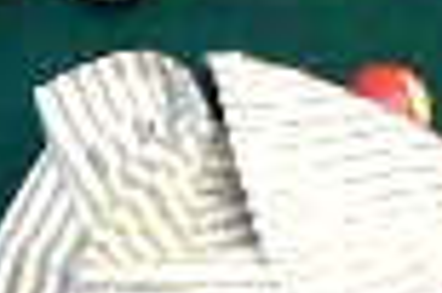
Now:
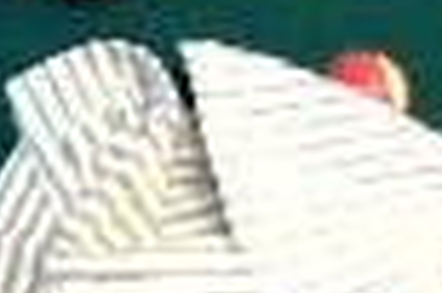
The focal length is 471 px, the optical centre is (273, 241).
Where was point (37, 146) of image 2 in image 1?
[65, 154]
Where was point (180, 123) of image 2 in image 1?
[209, 135]
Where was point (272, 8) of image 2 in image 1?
[296, 19]
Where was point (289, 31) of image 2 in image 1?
[313, 41]
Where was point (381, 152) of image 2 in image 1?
[405, 167]
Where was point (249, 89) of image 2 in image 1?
[277, 101]
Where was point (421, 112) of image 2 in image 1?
[441, 124]
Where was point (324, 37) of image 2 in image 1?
[347, 47]
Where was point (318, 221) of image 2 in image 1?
[343, 234]
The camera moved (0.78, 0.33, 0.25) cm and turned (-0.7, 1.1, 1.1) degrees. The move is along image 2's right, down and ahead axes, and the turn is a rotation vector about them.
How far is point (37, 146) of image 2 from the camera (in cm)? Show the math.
In image 1: (65, 154)
Lens distortion: too large to triangulate
Depth ~ 21.5 cm
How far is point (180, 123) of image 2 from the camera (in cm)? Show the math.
In image 1: (209, 135)
Lens distortion: small
Without the rotation = (209, 135) rotated by (0.7, -1.1, -1.1) degrees = (197, 130)
Shift in x = 197 - 180 = 17 px
Pixels from centre = 197 - 273 = -76 px
Depth = (focal length * move right - pixels from centre * move ahead) / shift = (471 * 0.78 - (-76) * 0.25) / 17 = (367.38 - (-19)) / 17 = 386.38 / 17 = 22.7 cm
